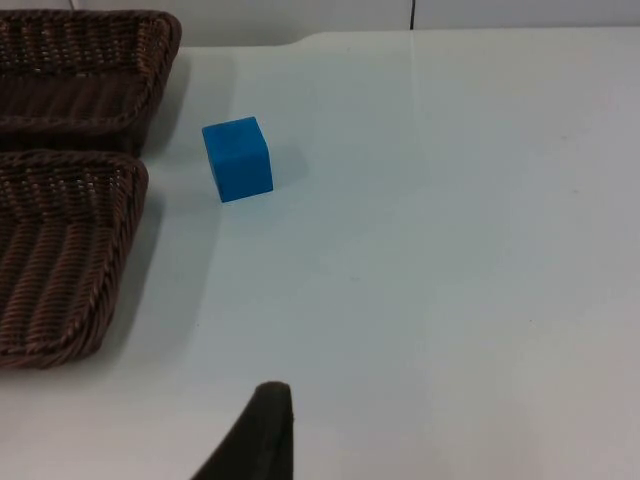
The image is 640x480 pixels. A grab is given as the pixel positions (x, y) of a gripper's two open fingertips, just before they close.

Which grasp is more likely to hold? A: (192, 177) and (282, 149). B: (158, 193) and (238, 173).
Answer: A

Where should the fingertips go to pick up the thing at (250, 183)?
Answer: [[200, 174], [276, 156]]

